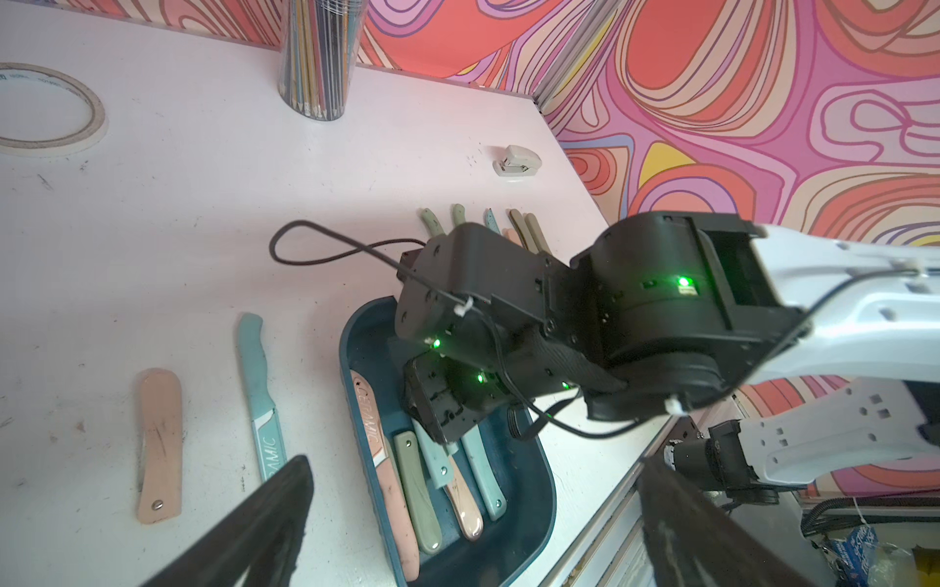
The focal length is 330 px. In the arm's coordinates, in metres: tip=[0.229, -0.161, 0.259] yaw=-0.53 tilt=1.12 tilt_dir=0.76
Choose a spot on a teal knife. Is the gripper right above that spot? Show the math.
Teal knife: pixel (266, 424)
Spot straight below the gripper: (324, 501)
Gap right in the image ≈ -0.058 m
Gap up in the image ≈ 0.050 m
Image right, in the arm's axes = (cos(yaw), sin(yaw)) = (cos(-0.53), sin(-0.53)) = (0.863, -0.506)
Image up, in the arm's axes = (-sin(yaw), cos(yaw)) = (0.506, 0.863)
Move = gap right × image right + gap up × image up = -0.058 × (0.863, -0.506) + 0.050 × (0.506, 0.863) = (-0.025, 0.072) m
Goal = tip + move = (0.229, -0.161) + (-0.025, 0.072) = (0.204, -0.089) m
Length of the move = √((-0.025)² + 0.072²) = 0.076 m
Lined up (within 0.02 m)? 0.076 ≥ 0.02, so no
